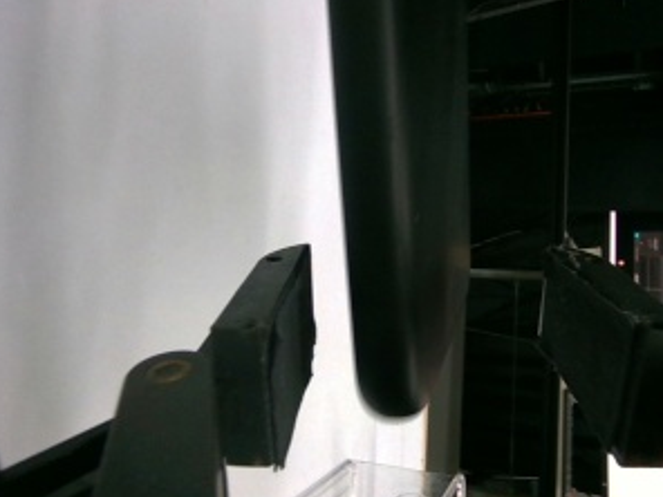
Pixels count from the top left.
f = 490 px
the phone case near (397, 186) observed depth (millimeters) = 73
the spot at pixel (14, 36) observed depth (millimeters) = 138
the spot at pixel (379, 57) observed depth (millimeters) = 69
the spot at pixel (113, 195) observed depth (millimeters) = 164
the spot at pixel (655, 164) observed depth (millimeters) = 1553
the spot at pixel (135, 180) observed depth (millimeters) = 171
